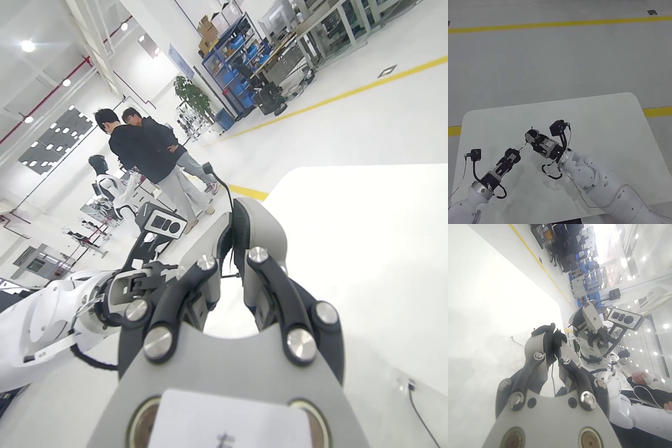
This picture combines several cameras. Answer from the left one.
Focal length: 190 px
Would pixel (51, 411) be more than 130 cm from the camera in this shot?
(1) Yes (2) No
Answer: (1) Yes
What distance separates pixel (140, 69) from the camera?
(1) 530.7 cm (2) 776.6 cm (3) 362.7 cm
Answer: (1) 530.7 cm
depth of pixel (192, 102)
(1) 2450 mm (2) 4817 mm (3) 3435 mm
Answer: (2) 4817 mm
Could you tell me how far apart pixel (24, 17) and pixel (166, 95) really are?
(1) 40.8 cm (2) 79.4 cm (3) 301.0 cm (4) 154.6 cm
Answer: (3) 301.0 cm
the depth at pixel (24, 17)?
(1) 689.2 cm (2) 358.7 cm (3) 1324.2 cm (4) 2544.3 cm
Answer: (2) 358.7 cm
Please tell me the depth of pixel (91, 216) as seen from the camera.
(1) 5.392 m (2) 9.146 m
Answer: (1) 5.392 m
